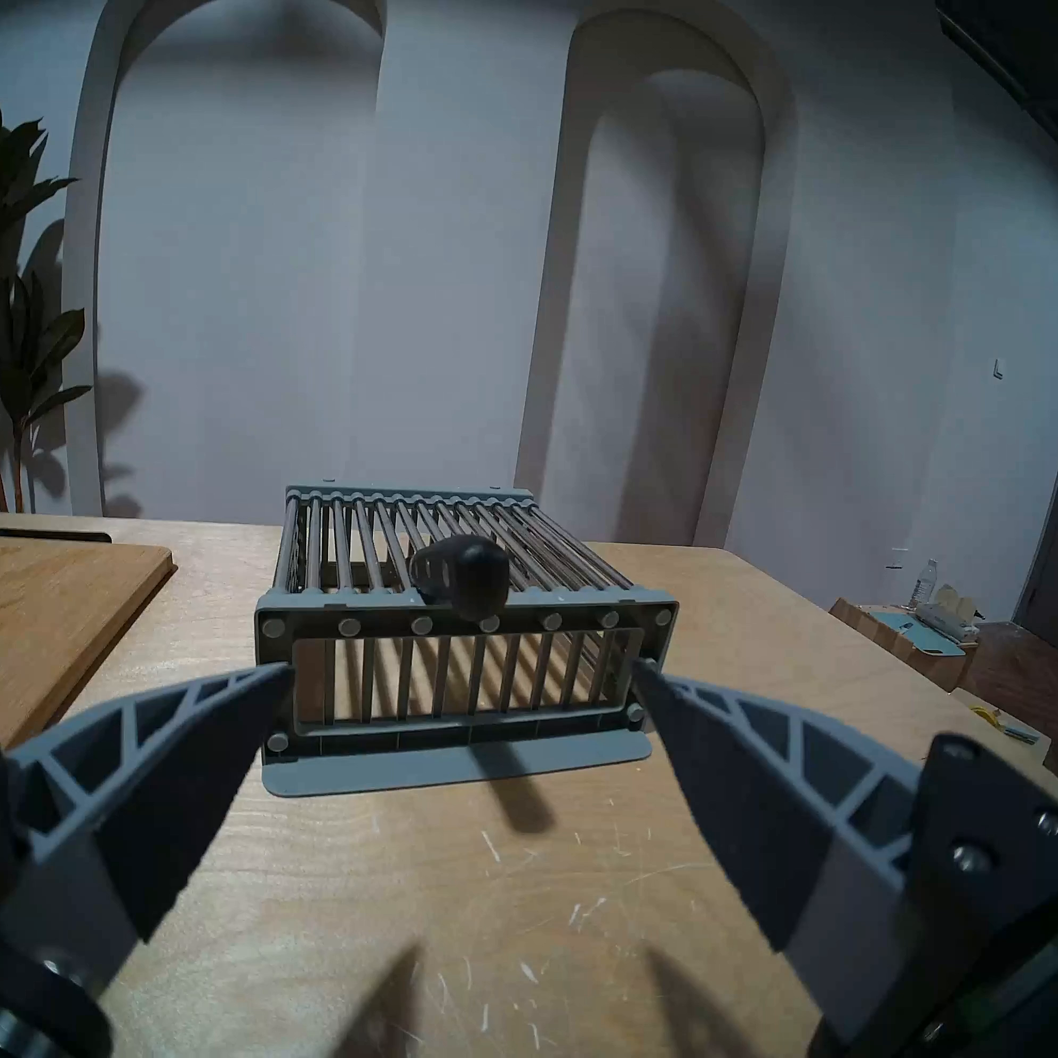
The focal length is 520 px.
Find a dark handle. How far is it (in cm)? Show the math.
Location: (461, 571)
Edges: (449, 603), (479, 536)
Size in pixels = √((479 − 449)² + (603 − 536)²) = 73 px
True size ≈ 2.5 cm
Distance from the camera = focal length × true size / size in pixels = 520 × 2.5 / 73 = 17.8 cm
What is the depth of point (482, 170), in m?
1.30
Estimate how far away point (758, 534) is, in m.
1.78
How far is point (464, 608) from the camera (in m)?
0.17
